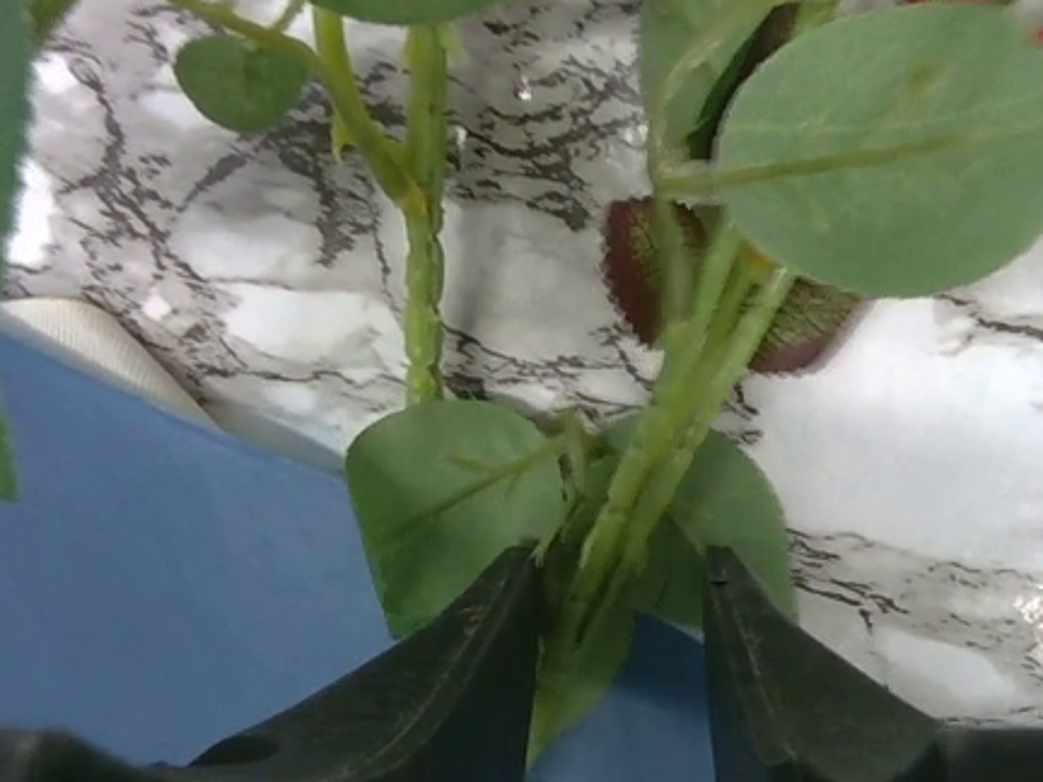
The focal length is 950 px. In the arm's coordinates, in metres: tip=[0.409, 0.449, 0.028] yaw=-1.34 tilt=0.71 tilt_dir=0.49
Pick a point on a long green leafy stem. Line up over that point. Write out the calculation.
Long green leafy stem: at (848, 150)
Going straight down, the gripper lands at: (619, 569)
Gap right in the image: about 0.035 m
Gap up in the image: about 0.058 m
Image right, in the arm's axes = (cos(yaw), sin(yaw)) = (cos(-1.34), sin(-1.34)) = (0.229, -0.973)
Image up, in the arm's axes = (-sin(yaw), cos(yaw)) = (0.973, 0.229)
Move = gap right * image right + gap up * image up = 0.035 * (0.229, -0.973) + 0.058 * (0.973, 0.229) = (0.064, -0.021) m
Goal = tip + move = (0.409, 0.449) + (0.064, -0.021) = (0.473, 0.428) m
Distance to move = sqrt(0.064^2 + (-0.021)^2) = 0.067 m
Lined up before moving (within 0.02 m)? 0.067 >= 0.02, so no
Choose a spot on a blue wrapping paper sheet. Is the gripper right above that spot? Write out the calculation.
Blue wrapping paper sheet: at (165, 590)
Going straight down, the gripper lands at: (619, 569)
Gap right in the image: about -0.086 m
Gap up in the image: about -0.009 m
Image right, in the arm's axes = (cos(yaw), sin(yaw)) = (cos(-1.34), sin(-1.34)) = (0.229, -0.973)
Image up, in the arm's axes = (-sin(yaw), cos(yaw)) = (0.973, 0.229)
Move = gap right * image right + gap up * image up = -0.086 * (0.229, -0.973) + (-0.009) * (0.973, 0.229) = (-0.028, 0.082) m
Goal = tip + move = (0.409, 0.449) + (-0.028, 0.082) = (0.381, 0.531) m
Distance to move = sqrt((-0.028)^2 + 0.082^2) = 0.087 m
Lined up (within 0.02 m)? 0.087 >= 0.02, so no
